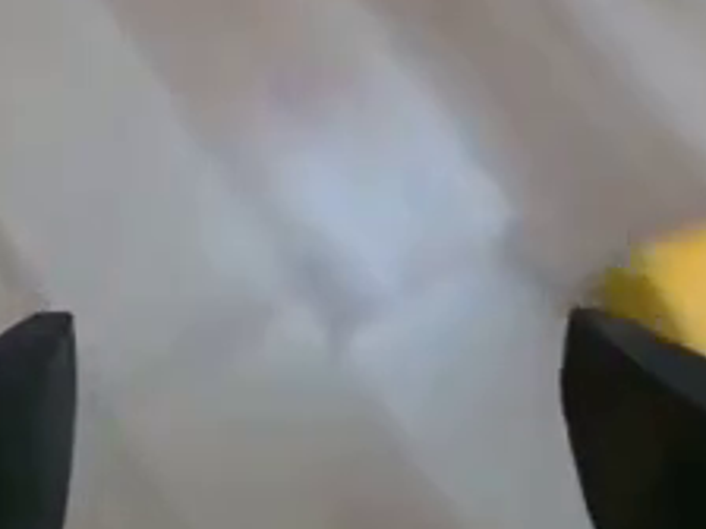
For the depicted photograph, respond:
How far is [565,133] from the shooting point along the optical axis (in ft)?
0.707

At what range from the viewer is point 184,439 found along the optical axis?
19.5 cm

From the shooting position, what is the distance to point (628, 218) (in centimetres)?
21.4

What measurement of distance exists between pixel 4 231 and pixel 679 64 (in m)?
0.143

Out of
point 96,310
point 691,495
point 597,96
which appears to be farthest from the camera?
point 597,96

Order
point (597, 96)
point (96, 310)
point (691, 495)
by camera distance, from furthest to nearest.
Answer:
point (597, 96) → point (96, 310) → point (691, 495)

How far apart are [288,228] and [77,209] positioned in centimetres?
4.2

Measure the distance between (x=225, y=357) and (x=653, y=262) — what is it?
0.262 ft

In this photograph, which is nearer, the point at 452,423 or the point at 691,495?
the point at 691,495

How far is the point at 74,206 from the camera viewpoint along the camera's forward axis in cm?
20.1

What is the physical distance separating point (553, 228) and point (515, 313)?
19mm

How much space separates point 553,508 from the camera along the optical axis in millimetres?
200

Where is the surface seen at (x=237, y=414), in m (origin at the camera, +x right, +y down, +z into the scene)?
(-0.022, 0.028, 0.197)

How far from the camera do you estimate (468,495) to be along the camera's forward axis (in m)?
0.199

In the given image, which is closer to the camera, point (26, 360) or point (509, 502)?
point (26, 360)

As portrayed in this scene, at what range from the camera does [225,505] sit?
0.193 m

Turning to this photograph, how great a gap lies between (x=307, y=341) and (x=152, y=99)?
0.059 m

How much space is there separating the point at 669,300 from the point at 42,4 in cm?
13.6

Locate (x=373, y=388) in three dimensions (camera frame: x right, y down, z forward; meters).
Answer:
(0.003, 0.023, 0.201)

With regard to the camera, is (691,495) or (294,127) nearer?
(691,495)

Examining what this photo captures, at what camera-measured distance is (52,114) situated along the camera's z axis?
8.03 inches

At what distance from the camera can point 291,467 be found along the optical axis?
0.644 ft

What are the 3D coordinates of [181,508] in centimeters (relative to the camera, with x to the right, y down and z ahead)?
(-3.2, 4.5, 19.2)
